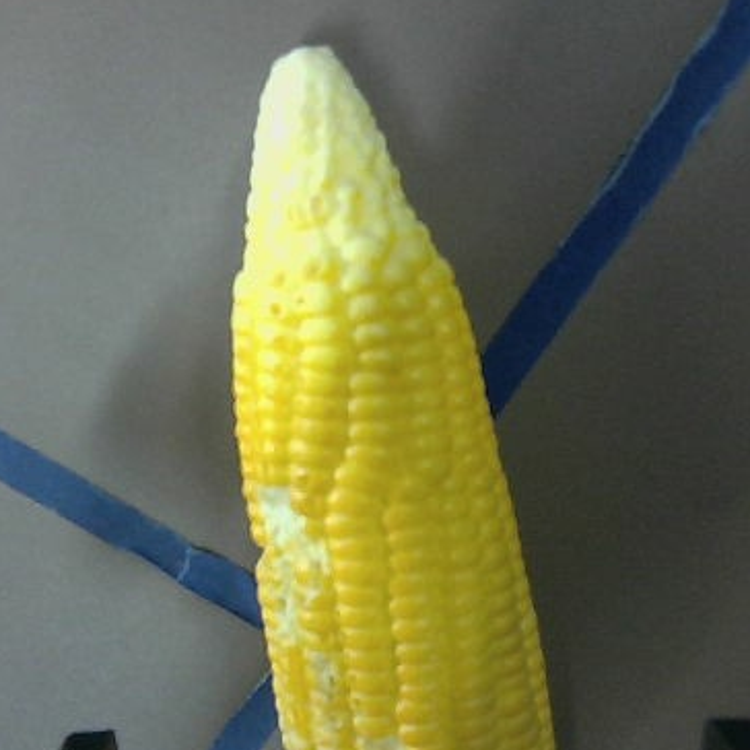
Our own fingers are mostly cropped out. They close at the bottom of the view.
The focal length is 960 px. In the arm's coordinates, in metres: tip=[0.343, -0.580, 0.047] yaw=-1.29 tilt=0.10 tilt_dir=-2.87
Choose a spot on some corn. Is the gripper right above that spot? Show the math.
Corn: at (394, 588)
Going straight down, the gripper lands at: (403, 748)
Gap right in the picture ≈ -0.001 m
Gap up in the picture ≈ 0.028 m
Picture right, in the arm's axes = (cos(yaw), sin(yaw)) = (cos(-1.29), sin(-1.29)) = (0.277, -0.961)
Picture up, in the arm's axes = (-sin(yaw), cos(yaw)) = (0.961, 0.277)
Move = gap right * picture right + gap up * picture up = -0.001 * (0.277, -0.961) + 0.028 * (0.961, 0.277) = (0.027, 0.009) m
Target = tip + move = (0.343, -0.580) + (0.027, 0.009) = (0.370, -0.571) m
Length of the move = sqrt(0.027^2 + 0.009^2) = 0.028 m
Lined up (within 0.02 m)? 0.028 >= 0.02, so no
